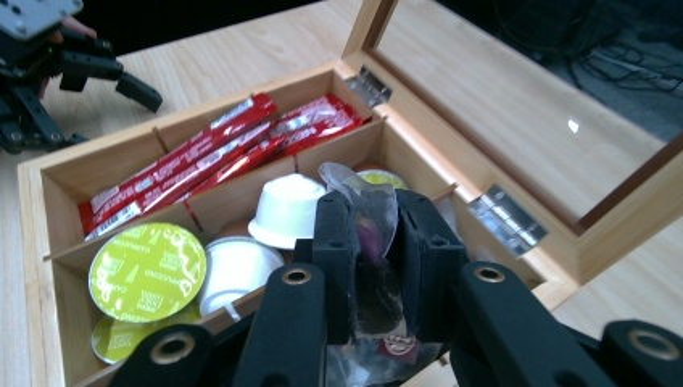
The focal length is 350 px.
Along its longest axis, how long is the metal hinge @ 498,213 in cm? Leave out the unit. 3.8
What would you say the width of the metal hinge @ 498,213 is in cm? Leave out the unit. 2.1
